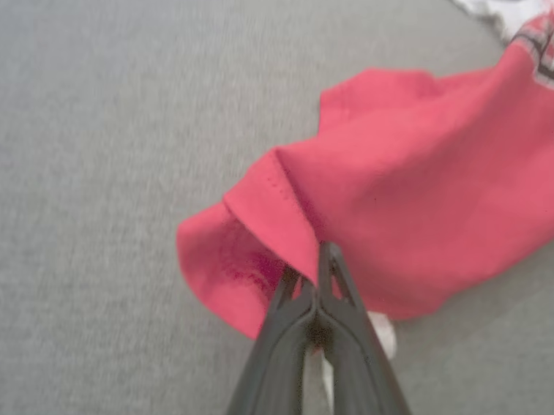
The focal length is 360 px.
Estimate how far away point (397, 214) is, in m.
0.14
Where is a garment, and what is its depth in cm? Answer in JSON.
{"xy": [452, 167], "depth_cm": 16.2}
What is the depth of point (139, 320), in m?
0.13
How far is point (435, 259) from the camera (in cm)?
15.0
